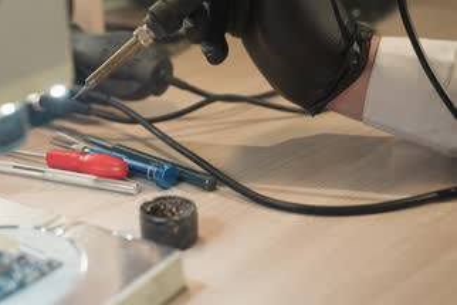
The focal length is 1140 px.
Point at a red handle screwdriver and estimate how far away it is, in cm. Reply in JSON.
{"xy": [84, 163], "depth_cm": 101.5}
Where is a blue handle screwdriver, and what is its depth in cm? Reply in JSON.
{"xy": [135, 166], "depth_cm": 101.4}
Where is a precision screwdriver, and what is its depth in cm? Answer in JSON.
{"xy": [64, 176], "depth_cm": 101.2}
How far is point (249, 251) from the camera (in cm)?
88.8
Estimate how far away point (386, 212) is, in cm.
93.1
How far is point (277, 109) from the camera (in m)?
1.159
